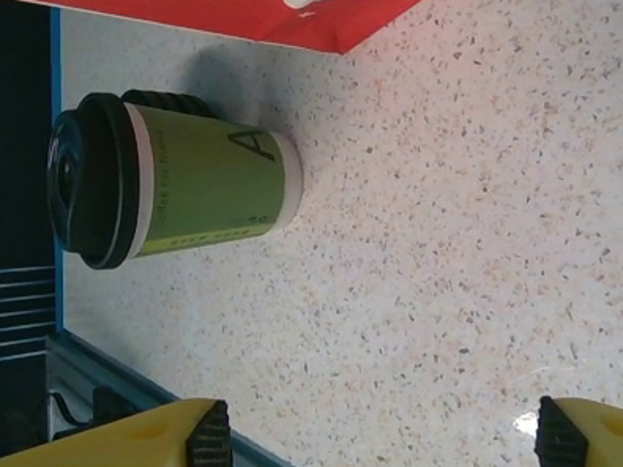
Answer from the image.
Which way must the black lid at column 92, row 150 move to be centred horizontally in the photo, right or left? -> right
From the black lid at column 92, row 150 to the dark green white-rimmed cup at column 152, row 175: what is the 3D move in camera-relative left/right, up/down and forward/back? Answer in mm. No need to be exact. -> right by 25; down by 11; forward by 8
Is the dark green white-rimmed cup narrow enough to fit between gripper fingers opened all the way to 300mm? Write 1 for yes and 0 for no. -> 1
